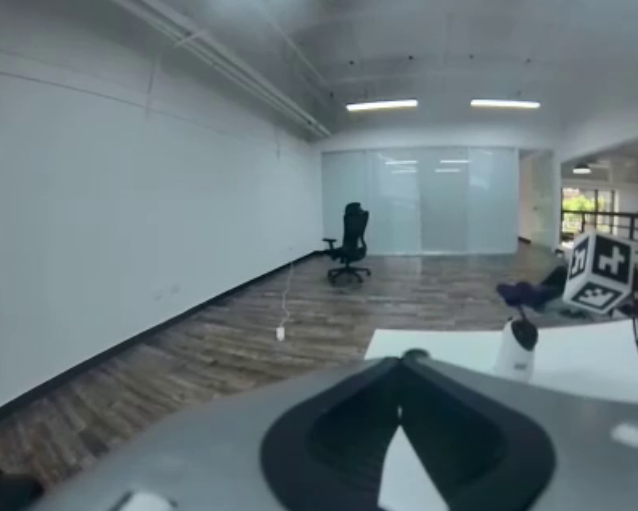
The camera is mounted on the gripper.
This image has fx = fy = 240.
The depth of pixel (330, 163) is 15.4 ft.
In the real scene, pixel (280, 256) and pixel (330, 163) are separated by 6.9 ft, point to point.
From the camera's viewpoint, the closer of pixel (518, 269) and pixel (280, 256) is pixel (518, 269).
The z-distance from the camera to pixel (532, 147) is 10.3 ft.
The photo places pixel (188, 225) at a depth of 8.3 ft.
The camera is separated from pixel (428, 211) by 13.7 ft.
